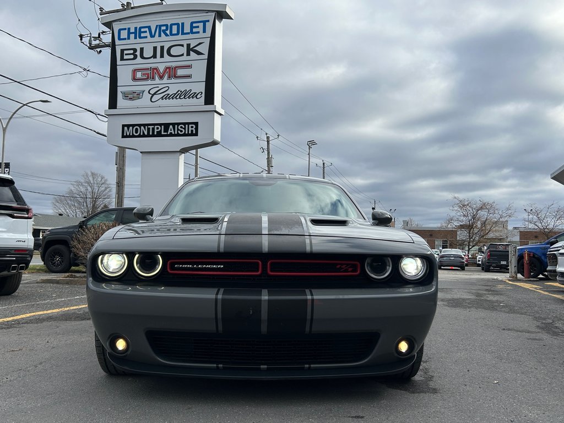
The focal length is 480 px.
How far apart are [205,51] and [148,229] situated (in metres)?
10.5

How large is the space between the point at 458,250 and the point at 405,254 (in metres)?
32.1

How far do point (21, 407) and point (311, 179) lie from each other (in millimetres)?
2888

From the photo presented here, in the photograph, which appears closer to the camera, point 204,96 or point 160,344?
point 160,344

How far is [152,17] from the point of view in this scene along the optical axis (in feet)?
41.8

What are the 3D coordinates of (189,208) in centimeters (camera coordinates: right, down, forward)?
(-77, -2, 394)

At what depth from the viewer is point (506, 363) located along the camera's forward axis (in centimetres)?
381

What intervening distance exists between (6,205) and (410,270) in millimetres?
6245

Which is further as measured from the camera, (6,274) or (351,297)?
(6,274)

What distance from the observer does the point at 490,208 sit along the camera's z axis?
2232 inches

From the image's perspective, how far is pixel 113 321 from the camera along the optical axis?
2.54 meters

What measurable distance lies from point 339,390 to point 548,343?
276cm

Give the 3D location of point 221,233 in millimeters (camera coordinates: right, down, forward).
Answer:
(-339, 121, 2662)

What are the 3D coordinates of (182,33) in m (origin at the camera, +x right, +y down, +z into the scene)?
(-2.62, -4.65, 12.52)

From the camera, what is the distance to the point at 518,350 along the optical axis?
4328mm

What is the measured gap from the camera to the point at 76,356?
3859 millimetres

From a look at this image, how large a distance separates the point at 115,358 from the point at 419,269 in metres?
1.78

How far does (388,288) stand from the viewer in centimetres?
261

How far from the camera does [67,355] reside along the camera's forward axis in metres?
3.91

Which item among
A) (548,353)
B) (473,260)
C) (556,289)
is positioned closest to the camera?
(548,353)

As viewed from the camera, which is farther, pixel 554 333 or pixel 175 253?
pixel 554 333

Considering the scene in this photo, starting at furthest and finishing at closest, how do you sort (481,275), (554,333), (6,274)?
(481,275) → (6,274) → (554,333)

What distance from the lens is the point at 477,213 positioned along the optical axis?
5712cm
